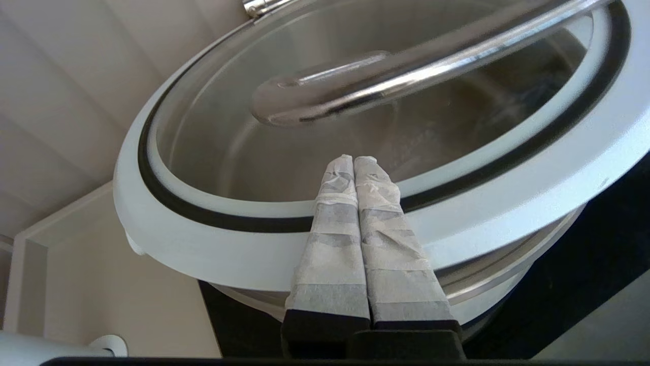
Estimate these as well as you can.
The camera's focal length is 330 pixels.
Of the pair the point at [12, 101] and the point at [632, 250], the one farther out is the point at [12, 101].
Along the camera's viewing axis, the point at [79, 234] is 16 inches out.
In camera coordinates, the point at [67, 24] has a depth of 12 inches.
